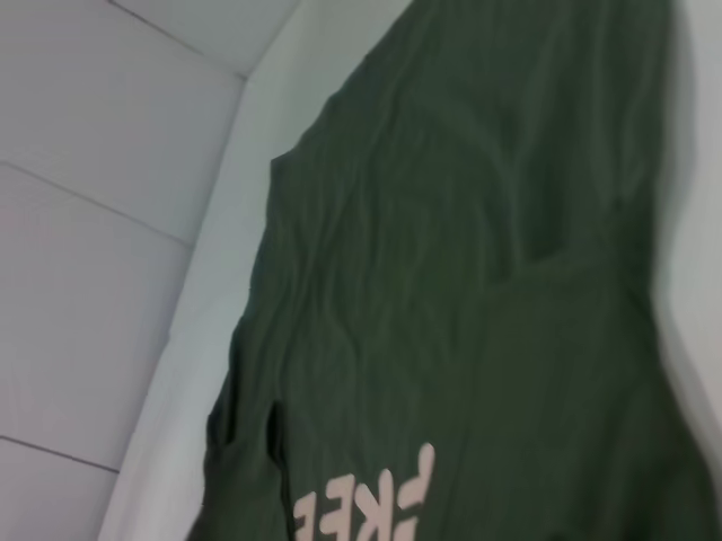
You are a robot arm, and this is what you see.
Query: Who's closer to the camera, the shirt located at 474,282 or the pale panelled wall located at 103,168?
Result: The shirt is closest.
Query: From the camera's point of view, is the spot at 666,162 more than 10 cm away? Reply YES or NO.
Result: YES
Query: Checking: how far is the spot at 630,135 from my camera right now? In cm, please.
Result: About 32.2 cm from the camera.
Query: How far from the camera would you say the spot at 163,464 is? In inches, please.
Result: Approximately 31.6 in.
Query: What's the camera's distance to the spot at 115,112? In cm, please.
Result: Estimated at 119.2 cm.
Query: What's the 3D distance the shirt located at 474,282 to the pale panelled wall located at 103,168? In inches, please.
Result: They're about 36.5 in apart.
